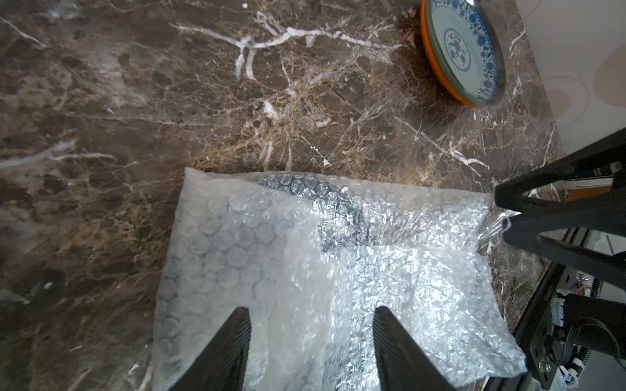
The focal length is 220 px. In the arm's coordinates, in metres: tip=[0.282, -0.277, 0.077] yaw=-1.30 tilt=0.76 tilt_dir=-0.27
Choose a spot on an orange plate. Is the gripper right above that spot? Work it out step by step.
Orange plate: at (461, 99)
Going straight down, the gripper lands at: (269, 286)
Gap right in the image ≈ 0.213 m
Gap up in the image ≈ 0.175 m
Image right, in the arm's axes = (cos(yaw), sin(yaw)) = (cos(-1.30), sin(-1.30)) = (0.267, -0.964)
Image up, in the arm's axes = (-sin(yaw), cos(yaw)) = (0.964, 0.267)
Move = gap right × image right + gap up × image up = 0.213 × (0.267, -0.964) + 0.175 × (0.964, 0.267) = (0.226, -0.159) m
Target = tip + move = (0.282, -0.277) + (0.226, -0.159) = (0.508, -0.436) m
Length of the move = √(0.226² + (-0.159)²) = 0.276 m
Lined up (within 0.02 m)? 0.276 ≥ 0.02, so no
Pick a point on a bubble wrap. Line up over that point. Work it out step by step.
Bubble wrap: at (309, 249)
Going straight down, the gripper lands at: (269, 286)
Gap right in the image ≈ 0.014 m
Gap up in the image ≈ 0.026 m
Image right, in the arm's axes = (cos(yaw), sin(yaw)) = (cos(-1.30), sin(-1.30)) = (0.267, -0.964)
Image up, in the arm's axes = (-sin(yaw), cos(yaw)) = (0.964, 0.267)
Move = gap right × image right + gap up × image up = 0.014 × (0.267, -0.964) + 0.026 × (0.964, 0.267) = (0.029, -0.007) m
Target = tip + move = (0.282, -0.277) + (0.029, -0.007) = (0.311, -0.284) m
Length of the move = √(0.029² + (-0.007)²) = 0.030 m
Lined up already (within 0.02 m)? 0.030 ≥ 0.02, so no
